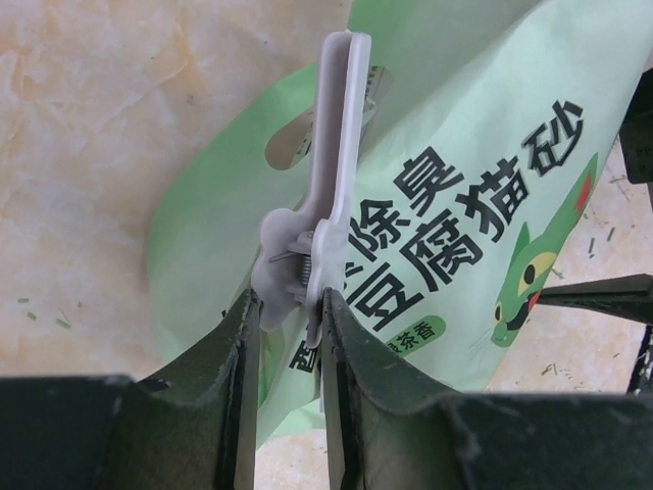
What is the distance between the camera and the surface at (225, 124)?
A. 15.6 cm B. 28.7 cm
B
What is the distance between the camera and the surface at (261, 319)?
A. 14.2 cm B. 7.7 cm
A
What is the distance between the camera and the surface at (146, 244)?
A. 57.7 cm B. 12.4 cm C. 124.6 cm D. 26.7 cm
D
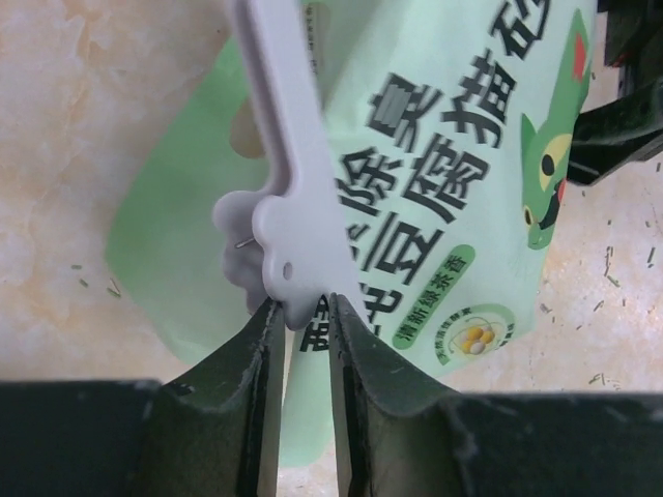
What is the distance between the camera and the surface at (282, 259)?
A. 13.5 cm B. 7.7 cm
A
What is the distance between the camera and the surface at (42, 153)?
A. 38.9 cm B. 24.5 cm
B
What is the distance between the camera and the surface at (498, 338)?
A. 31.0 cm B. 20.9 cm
B
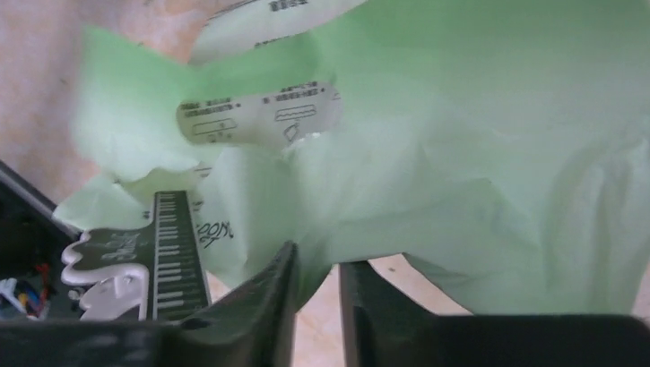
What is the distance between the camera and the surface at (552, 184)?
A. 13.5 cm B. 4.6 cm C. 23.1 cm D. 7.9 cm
C
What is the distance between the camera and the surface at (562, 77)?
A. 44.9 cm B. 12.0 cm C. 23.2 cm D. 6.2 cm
C
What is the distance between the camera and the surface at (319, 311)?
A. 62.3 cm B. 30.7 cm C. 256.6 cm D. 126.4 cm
B
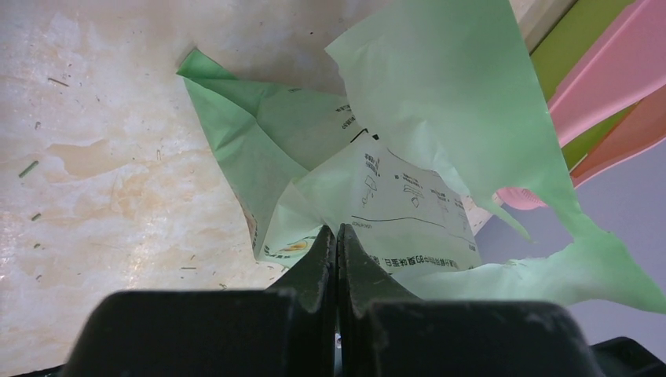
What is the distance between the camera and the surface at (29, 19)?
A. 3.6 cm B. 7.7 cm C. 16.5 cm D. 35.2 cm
C
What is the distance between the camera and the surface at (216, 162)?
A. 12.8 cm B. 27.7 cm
B
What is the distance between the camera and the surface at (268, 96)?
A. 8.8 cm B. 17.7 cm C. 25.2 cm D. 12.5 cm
C
